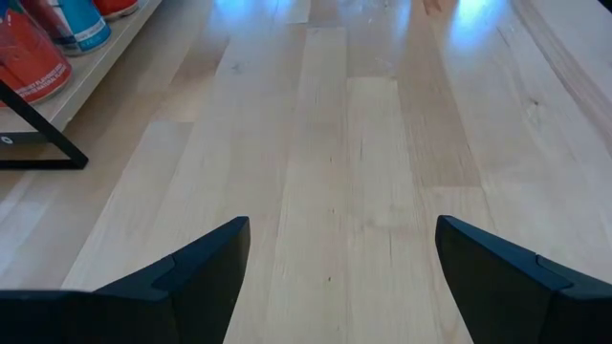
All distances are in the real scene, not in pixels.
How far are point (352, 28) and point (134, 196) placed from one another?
0.955 ft

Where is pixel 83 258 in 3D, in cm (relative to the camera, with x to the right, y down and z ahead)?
(-15.6, 5.8, 21.3)

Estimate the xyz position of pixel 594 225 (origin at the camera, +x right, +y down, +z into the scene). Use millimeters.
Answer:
(179, 32, 192)

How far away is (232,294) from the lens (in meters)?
0.090

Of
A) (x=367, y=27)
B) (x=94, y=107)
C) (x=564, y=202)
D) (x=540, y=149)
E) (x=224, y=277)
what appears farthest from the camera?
(x=367, y=27)

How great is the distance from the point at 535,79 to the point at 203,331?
0.332m

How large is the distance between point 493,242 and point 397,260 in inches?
4.53

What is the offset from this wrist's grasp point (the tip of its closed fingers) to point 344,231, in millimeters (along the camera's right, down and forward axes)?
(14, 18, 97)

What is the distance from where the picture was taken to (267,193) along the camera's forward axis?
0.231 m

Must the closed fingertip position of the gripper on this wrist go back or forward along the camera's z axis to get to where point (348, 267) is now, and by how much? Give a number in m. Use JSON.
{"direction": "forward", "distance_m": 0.082}

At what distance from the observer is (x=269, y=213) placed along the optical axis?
8.67 inches

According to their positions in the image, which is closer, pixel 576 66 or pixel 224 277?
pixel 224 277

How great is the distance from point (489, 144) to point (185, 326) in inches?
9.67

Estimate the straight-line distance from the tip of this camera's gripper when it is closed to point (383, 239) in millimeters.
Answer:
101

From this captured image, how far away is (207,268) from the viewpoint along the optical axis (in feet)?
0.240

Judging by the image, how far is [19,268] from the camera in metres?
0.213

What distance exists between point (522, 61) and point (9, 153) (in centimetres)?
49.0

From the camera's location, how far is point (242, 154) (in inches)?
10.13

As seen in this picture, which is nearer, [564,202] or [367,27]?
[564,202]

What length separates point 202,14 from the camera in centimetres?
41.7

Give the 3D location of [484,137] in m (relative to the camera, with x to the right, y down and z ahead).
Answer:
(0.138, -0.030, 0.243)

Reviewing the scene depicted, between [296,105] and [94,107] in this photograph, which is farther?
[94,107]

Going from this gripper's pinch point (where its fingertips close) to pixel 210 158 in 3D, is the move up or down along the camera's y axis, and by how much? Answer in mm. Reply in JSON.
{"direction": "up", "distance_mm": 34}

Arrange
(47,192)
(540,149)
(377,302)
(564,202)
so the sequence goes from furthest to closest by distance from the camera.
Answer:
1. (47,192)
2. (540,149)
3. (564,202)
4. (377,302)

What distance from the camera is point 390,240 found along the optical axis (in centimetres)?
19.9

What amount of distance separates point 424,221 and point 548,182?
0.095 metres

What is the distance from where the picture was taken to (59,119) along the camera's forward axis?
0.793 feet
